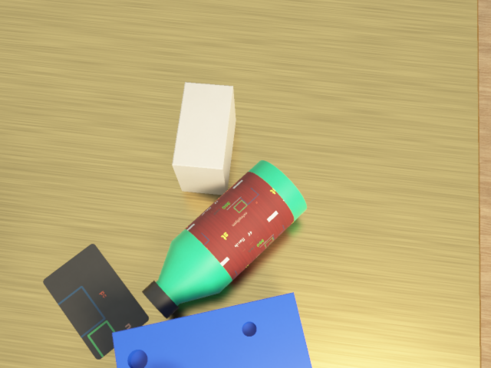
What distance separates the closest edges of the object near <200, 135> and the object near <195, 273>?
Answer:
About 6 millimetres.
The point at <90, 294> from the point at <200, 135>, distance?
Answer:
About 168 millimetres.
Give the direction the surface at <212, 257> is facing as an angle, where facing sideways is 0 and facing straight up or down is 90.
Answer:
About 71 degrees.
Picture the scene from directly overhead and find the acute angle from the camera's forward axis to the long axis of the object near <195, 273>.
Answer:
About 49 degrees.
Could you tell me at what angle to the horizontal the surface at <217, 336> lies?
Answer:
About 0 degrees.
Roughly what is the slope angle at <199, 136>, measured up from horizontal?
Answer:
About 0 degrees.
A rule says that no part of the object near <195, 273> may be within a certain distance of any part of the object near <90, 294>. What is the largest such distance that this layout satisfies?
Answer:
About 17 millimetres.
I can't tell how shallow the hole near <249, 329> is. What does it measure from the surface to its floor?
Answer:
About 11 millimetres.
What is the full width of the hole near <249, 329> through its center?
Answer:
About 10 millimetres.
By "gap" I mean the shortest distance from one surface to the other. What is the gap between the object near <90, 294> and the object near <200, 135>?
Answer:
About 89 millimetres.
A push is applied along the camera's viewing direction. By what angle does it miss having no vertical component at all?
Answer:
About 70 degrees.
